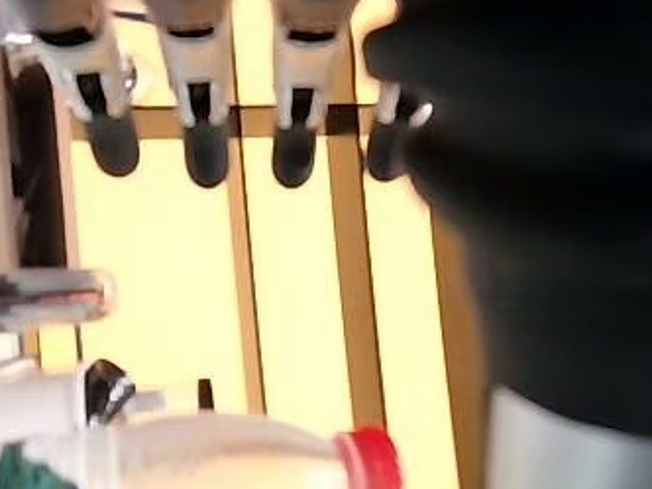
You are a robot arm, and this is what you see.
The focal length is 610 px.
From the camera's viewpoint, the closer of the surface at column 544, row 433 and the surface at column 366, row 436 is the surface at column 544, row 433.
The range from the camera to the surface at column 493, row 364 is 70 mm.
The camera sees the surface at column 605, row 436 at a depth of 63 mm.
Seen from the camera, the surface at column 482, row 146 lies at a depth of 61 mm.
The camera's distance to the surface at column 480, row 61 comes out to 56 mm.
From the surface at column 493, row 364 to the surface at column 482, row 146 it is 25 mm.
